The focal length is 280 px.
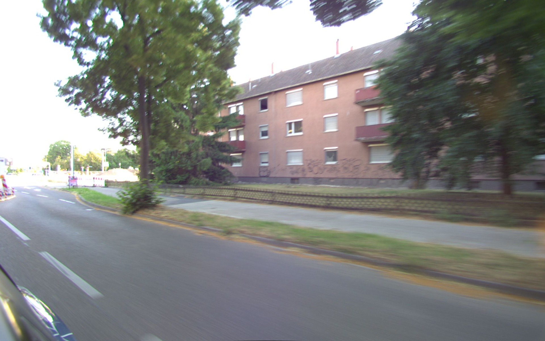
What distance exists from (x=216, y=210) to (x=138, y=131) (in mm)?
5337

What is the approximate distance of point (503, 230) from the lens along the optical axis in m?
6.32

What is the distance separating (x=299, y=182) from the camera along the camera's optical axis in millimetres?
26652

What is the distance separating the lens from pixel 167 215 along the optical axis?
9.63 meters

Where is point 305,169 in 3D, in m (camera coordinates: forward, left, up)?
(25.86, -3.42, -0.02)

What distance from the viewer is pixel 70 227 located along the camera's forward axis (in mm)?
8172

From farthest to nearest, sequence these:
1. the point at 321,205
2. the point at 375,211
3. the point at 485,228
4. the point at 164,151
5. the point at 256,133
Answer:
the point at 256,133, the point at 164,151, the point at 321,205, the point at 375,211, the point at 485,228

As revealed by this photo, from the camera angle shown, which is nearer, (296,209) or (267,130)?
(296,209)

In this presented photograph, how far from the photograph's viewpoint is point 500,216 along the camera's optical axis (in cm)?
693

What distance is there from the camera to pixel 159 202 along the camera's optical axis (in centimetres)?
1115

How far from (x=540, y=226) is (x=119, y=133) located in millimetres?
14212

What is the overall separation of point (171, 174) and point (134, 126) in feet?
46.3

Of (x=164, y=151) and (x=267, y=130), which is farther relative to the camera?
(x=267, y=130)

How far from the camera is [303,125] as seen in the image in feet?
103

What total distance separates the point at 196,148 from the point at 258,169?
842 centimetres

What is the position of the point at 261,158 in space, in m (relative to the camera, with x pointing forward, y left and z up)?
(29.67, 0.75, 1.14)

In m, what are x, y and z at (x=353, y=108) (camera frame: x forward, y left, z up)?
(22.86, -6.90, 4.74)

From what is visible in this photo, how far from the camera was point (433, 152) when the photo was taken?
13836 mm

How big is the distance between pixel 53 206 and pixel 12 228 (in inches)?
280

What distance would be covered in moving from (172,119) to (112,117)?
2.28 metres

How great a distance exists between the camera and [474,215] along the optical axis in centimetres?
756

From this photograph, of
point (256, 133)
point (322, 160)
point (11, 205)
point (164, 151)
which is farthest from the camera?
point (256, 133)

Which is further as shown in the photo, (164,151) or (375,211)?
(164,151)
